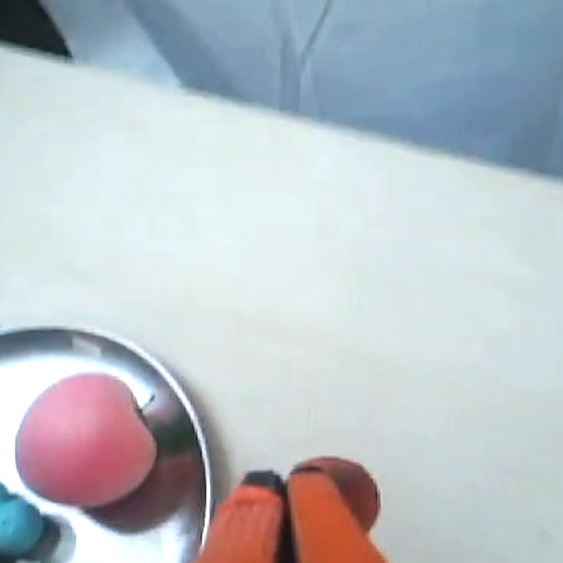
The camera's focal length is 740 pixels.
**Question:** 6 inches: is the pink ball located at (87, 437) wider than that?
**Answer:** no

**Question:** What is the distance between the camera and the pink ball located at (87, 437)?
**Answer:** 16.1 inches

